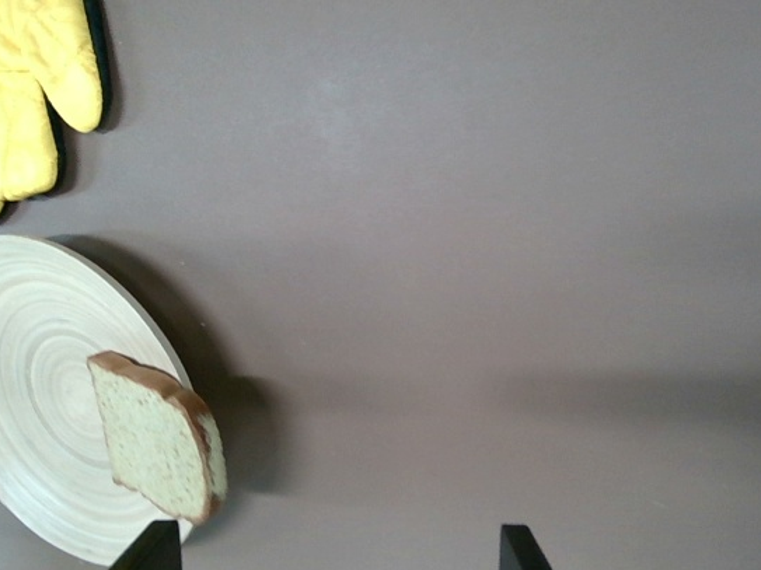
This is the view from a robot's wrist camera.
> From the hand camera, give the plate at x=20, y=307's vertical offset from the gripper centerline. [inches]
Roughly 2.1 inches up.
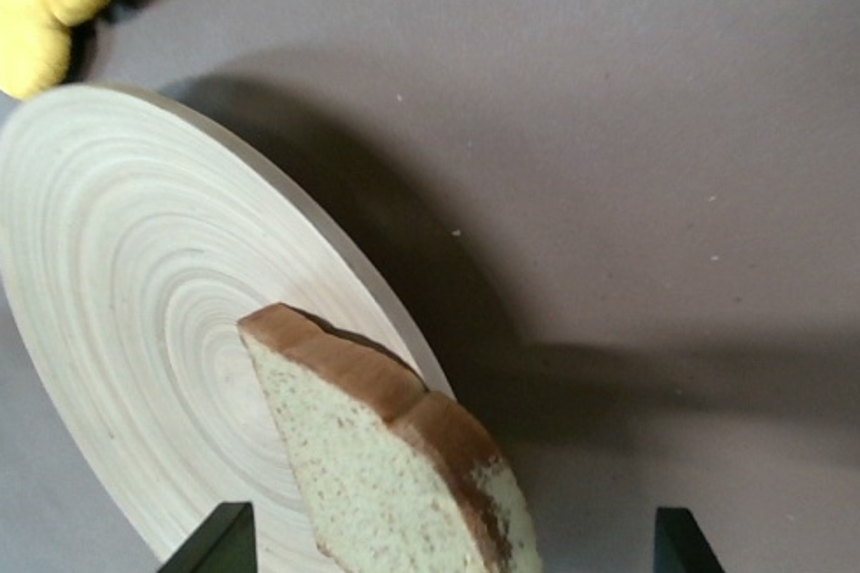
> From the hand camera, give the plate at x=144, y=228's vertical offset from the gripper centerline. [inches]
Roughly 2.5 inches up.
